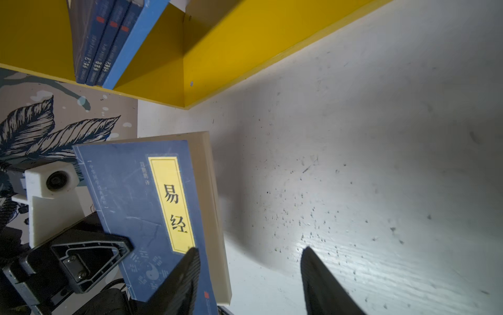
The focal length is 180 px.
If the camera faces along -z, as in OpenGL, which would have the larger z coordinate, the yellow label at (165, 167) or the book at (109, 63)?
(A) the yellow label (B) the book
Answer:
A
Would a line sliding down from the top of the photo reach the yellow label at (165, 167) before the book at (109, 63)?
(A) no (B) yes
Answer:
A
